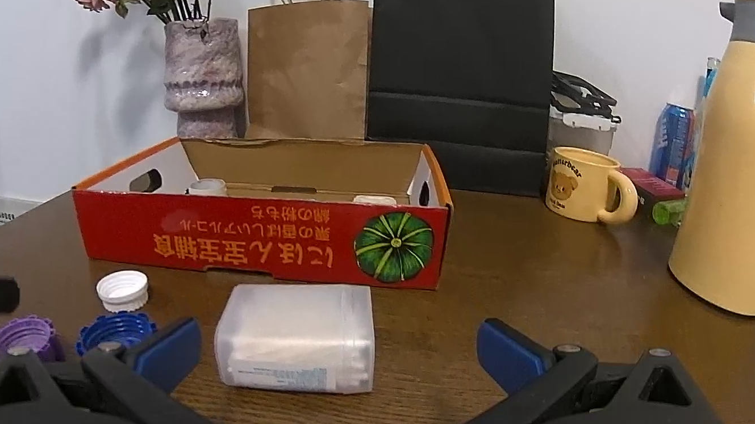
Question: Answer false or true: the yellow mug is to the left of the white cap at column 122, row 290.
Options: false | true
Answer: false

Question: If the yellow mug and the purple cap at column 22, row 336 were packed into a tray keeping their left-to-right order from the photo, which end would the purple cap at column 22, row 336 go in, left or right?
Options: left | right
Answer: left

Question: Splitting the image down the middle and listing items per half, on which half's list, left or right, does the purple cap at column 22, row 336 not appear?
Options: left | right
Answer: right

